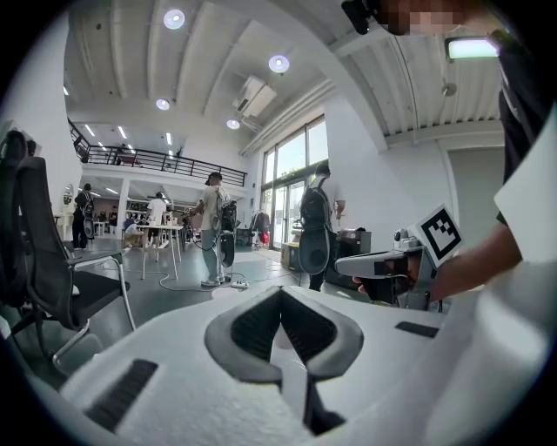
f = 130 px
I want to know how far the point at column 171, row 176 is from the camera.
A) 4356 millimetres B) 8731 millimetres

A)

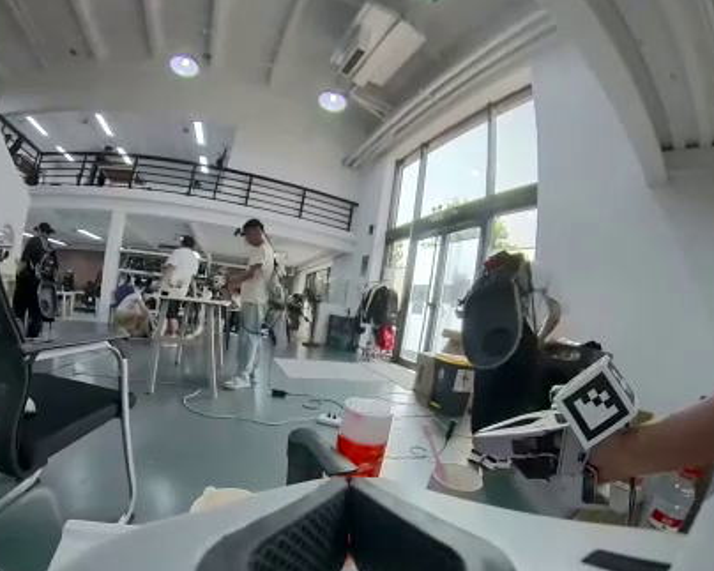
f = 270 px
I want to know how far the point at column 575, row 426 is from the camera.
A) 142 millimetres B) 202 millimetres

B)

